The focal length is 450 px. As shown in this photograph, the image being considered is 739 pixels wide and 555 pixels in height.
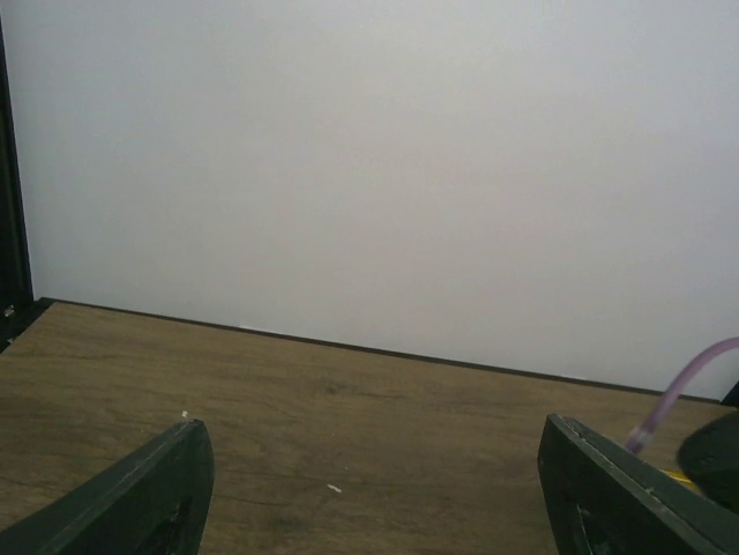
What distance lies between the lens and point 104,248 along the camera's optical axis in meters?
0.60

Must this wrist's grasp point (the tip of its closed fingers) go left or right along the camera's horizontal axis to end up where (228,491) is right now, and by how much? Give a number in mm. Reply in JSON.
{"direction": "left", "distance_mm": 140}

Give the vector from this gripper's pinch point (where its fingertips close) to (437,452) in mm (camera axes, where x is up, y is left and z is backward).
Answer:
(-169, -74, -442)

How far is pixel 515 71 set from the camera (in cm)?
54.0

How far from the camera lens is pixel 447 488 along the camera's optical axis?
495 millimetres

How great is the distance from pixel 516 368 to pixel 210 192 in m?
0.55

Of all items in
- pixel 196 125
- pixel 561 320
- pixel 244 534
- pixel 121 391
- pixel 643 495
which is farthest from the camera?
pixel 561 320

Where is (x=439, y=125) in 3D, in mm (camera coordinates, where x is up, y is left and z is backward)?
(194, -81, -563)

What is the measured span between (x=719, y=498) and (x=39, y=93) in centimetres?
68.8

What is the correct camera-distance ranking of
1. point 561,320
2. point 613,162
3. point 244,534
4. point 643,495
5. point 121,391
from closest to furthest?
point 643,495 → point 244,534 → point 121,391 → point 613,162 → point 561,320

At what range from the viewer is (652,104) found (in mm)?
573

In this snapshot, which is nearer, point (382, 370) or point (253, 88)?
point (253, 88)

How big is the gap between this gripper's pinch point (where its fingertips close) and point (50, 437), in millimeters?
471

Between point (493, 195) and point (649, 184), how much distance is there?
0.732 ft

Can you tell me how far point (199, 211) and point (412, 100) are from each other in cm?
30.6

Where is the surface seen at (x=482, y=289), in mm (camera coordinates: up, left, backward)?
(-12, -163, -683)

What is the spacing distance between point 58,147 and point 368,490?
1.756 feet

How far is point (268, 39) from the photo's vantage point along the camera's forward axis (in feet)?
1.65

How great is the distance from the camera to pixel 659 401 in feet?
2.47

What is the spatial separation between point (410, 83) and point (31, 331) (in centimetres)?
54.5

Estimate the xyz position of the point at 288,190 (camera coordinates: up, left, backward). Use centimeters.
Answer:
(11.8, 11.1, -58.5)

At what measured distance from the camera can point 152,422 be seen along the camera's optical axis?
47.3cm

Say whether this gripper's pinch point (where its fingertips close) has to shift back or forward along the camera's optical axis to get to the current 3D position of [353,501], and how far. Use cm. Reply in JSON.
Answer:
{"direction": "forward", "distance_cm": 35.7}

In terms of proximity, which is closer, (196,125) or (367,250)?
(196,125)

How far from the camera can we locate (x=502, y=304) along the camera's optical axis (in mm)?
700

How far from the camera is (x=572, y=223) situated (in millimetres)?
644
